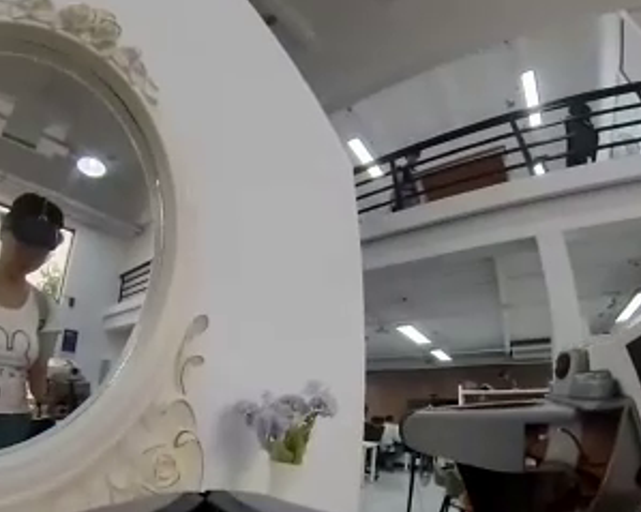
> Need the closer of point [489, 459] and point [121, 28] to the camera.
point [489, 459]
> So how far away from us is the flowers located at [286, 418] in this picture (mm)? Roughly is fine. Number only.
429
> Is the gap between the camera and point [103, 208] smaller than 170 mm? Yes or no?
no
> Compare the depth of point [41, 193] and point [260, 423]; which is closer to the camera?
point [41, 193]
> how far away is point [350, 300] from the camera in this shot
Use mm. Roughly is fine. Number only.
1067
> How far is the flowers located at [286, 418] away from point [374, 388] (mm)? Roughly is fine. Number only.
6354
> What distance separates point [374, 388] from the camera (mm)? Roughly is fine. Number only.
6229
